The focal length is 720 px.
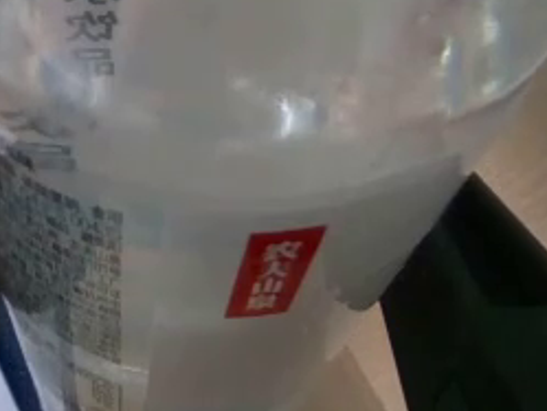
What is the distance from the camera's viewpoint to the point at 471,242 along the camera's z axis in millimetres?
98

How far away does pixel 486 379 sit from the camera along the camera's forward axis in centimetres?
8.4

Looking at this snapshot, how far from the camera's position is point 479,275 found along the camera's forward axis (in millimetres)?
97

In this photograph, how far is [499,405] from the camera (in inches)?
3.23
